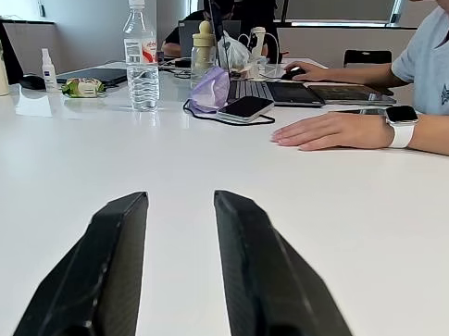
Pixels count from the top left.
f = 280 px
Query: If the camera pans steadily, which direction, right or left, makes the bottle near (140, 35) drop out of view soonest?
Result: right
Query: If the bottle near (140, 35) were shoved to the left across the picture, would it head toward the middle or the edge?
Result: the edge
